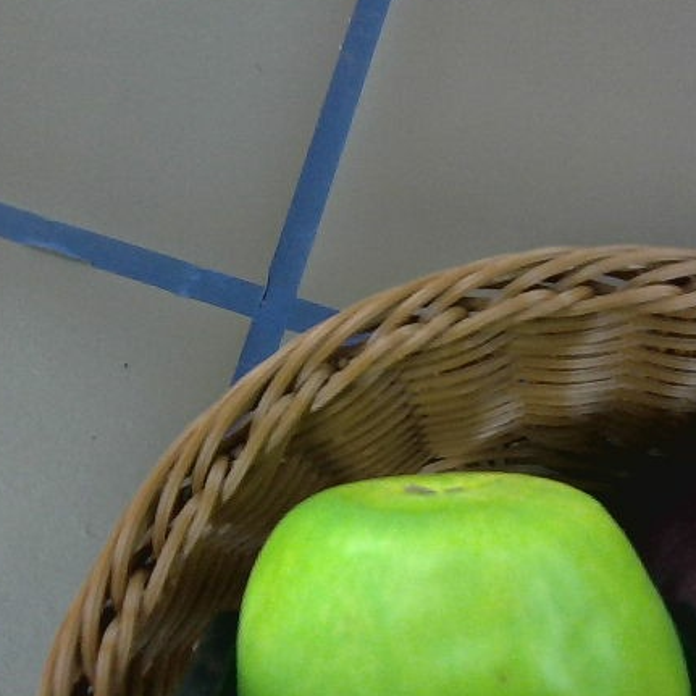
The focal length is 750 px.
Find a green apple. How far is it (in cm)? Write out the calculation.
Location: (464, 622)
Endpoints: (241, 612), (666, 612)
Span in the image = 666 - 241 = 425 px
Physical span ≈ 8.4 cm
Depth = focal length * physical span / span in the image = 750 * 8.4 / 425 = 14.8 cm
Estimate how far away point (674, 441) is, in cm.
20.4
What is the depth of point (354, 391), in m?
0.161
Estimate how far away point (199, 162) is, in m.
0.225
